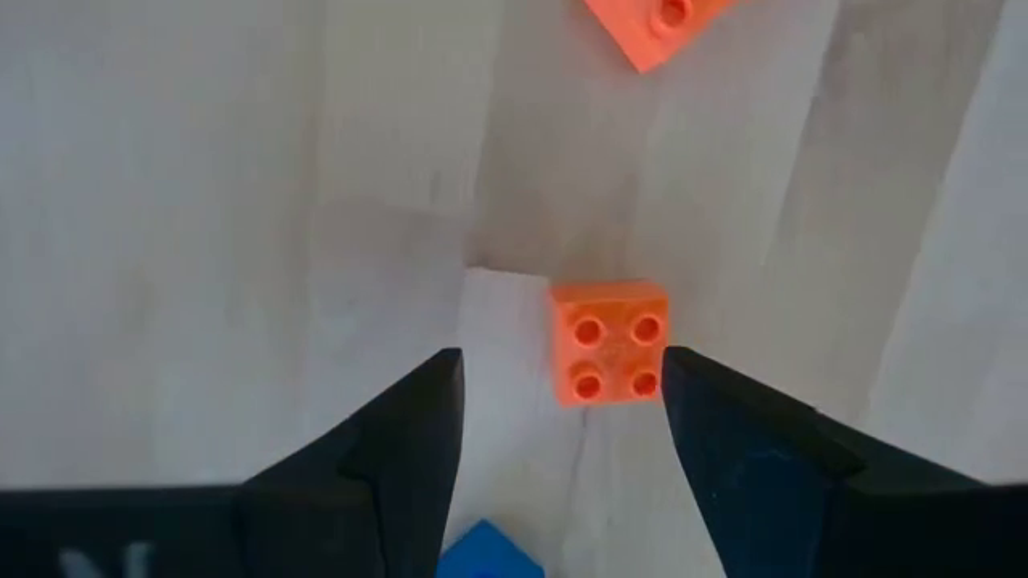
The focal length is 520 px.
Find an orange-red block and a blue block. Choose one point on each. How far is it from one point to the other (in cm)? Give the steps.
Orange-red block: pixel (607, 313), depth ≈ 14.3 cm
Blue block: pixel (484, 556), depth ≈ 17.7 cm
Offset across the image ≈ 9.2 cm
Depth offset = 17.7 - 14.3 = 3.4 cm
Straight-line distance = √(offset across the image² + depth offset²) = √(9.2² + 3.4²) = 9.8 cm
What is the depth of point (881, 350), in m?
0.17
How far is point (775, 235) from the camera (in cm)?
16.3
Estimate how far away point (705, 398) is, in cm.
8.6
